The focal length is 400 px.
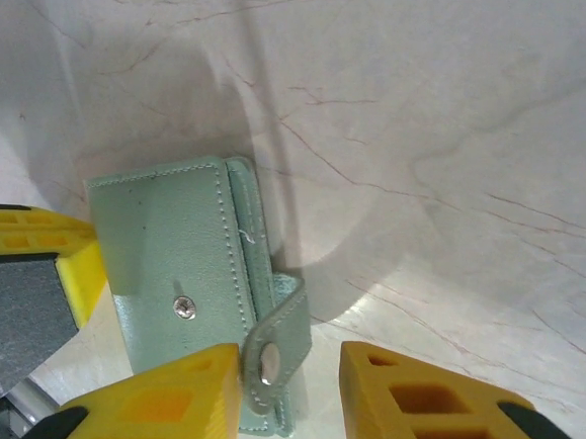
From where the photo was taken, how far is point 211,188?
129mm

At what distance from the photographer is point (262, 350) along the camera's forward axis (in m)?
0.106

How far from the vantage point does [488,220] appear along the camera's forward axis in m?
0.104

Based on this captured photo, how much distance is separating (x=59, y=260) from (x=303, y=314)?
0.089 m

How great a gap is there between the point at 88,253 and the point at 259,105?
0.090m

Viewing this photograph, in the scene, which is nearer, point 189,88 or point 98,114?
point 189,88

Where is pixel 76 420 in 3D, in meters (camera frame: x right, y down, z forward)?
(-0.033, 0.031, 0.060)

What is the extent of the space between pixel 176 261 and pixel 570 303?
0.118 meters

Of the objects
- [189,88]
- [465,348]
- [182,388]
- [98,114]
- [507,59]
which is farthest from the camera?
[98,114]

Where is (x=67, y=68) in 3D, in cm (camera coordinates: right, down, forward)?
(-9.7, -6.5, 16.7)

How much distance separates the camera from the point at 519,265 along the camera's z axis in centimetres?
10.3

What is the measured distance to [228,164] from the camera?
0.421 ft

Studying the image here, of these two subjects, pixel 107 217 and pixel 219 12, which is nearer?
pixel 219 12

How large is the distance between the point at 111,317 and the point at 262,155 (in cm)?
12.6

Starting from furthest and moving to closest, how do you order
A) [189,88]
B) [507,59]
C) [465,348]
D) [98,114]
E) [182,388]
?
[98,114]
[189,88]
[465,348]
[507,59]
[182,388]

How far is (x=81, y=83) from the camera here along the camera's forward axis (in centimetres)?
16.5

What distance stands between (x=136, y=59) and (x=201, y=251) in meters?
0.078

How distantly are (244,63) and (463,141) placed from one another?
70mm

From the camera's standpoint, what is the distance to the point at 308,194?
0.127 meters

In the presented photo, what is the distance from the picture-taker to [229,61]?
12.8 centimetres

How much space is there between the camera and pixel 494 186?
0.332 ft

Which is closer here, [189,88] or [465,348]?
[465,348]

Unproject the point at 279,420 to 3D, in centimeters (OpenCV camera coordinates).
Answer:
(-0.5, 7.2, 14.3)
